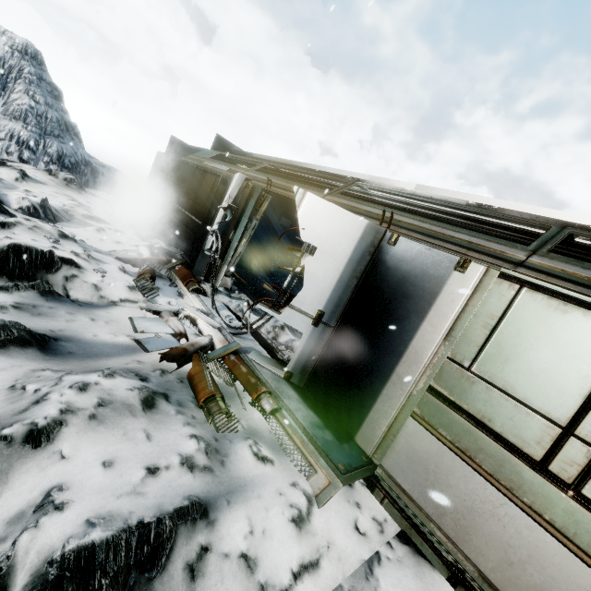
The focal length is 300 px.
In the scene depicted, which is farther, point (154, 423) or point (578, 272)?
point (578, 272)

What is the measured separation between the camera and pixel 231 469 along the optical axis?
2824 mm

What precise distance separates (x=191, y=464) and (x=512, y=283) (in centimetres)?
345

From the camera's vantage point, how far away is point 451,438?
3031 mm

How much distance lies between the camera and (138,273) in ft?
20.7

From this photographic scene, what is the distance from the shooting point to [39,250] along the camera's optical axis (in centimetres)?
485

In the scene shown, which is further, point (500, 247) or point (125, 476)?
point (500, 247)

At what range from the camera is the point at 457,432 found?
9.84 ft

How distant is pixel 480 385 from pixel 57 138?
1822cm

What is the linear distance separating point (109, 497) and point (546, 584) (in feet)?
11.2

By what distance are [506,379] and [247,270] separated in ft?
41.2

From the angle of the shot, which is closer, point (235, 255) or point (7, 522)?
point (7, 522)

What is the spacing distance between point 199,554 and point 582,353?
342cm

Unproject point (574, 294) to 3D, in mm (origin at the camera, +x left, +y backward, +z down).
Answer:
(-2454, -2596, -12)

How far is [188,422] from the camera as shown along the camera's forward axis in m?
3.03

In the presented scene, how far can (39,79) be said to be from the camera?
13.4 meters

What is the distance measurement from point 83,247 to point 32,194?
5083mm

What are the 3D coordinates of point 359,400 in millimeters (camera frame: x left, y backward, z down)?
(-868, -3996, 1417)

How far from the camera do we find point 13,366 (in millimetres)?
2832

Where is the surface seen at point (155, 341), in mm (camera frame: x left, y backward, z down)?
(1936, -4090, 633)

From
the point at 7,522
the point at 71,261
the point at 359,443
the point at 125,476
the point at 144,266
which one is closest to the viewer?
the point at 7,522

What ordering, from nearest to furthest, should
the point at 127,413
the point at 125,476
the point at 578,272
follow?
the point at 125,476 → the point at 127,413 → the point at 578,272

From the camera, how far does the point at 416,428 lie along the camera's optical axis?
3279mm
